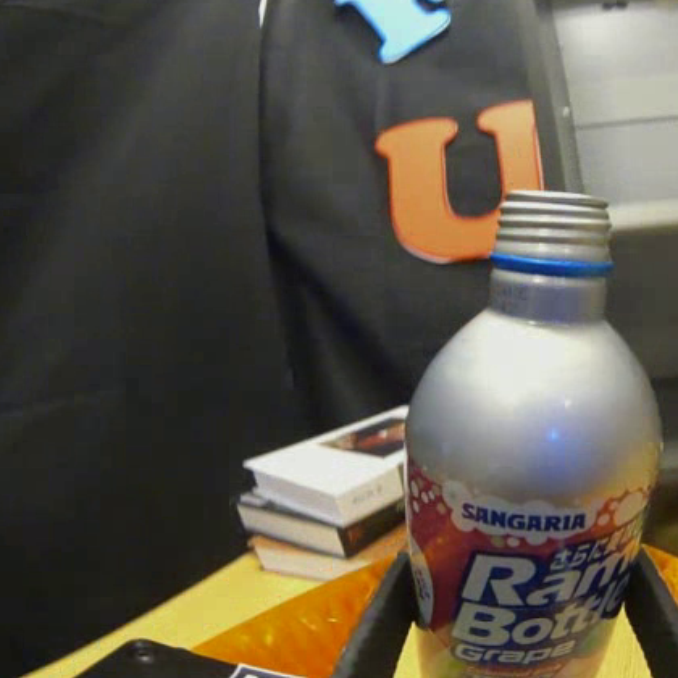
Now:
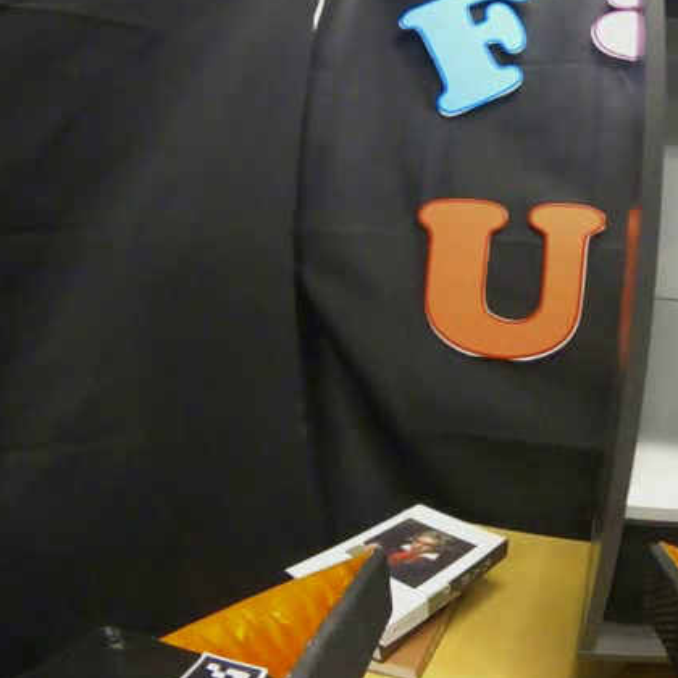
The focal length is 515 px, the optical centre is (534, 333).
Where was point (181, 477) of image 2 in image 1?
[161, 421]
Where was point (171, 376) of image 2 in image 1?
[148, 313]
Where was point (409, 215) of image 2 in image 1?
[366, 148]
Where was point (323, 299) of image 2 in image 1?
[296, 240]
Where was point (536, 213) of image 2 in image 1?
[483, 118]
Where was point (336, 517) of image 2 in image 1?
hidden
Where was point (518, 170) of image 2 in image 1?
[459, 89]
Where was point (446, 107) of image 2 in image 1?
[386, 55]
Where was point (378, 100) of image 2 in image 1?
[326, 64]
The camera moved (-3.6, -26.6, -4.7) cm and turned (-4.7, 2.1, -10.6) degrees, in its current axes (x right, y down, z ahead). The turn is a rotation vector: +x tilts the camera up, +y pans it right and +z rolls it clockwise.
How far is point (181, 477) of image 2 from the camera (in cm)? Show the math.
Same point in image 1: (161, 421)
Lens distortion: too large to triangulate
Estimated depth ≈ 65.4 cm
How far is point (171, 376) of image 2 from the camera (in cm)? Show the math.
Same point in image 1: (148, 313)
Lens distortion: too large to triangulate
Estimated depth ≈ 63.7 cm
